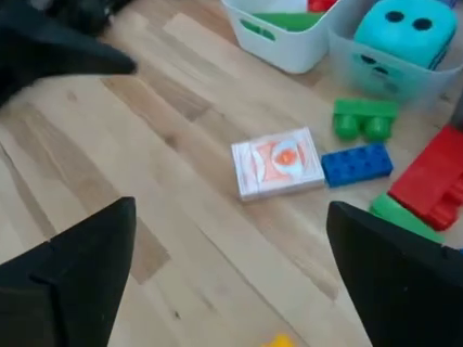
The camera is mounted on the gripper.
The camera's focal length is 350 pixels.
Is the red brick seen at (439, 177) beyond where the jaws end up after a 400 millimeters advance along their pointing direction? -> No
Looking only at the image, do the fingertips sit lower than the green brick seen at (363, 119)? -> Yes
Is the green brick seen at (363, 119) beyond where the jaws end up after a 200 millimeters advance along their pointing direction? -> Yes
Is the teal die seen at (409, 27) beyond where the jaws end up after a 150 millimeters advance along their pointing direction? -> Yes
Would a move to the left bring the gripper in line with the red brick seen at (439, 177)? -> No
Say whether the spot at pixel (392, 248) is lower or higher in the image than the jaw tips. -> Lower
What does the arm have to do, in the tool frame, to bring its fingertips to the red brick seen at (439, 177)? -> 215 millimeters right / 81 millimeters down / 205 millimeters forward
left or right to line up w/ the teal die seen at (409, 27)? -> Right
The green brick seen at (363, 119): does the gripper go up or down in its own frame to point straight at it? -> Down
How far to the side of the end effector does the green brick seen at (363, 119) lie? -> 169 millimeters right
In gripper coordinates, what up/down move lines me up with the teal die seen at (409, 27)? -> 50 millimeters up
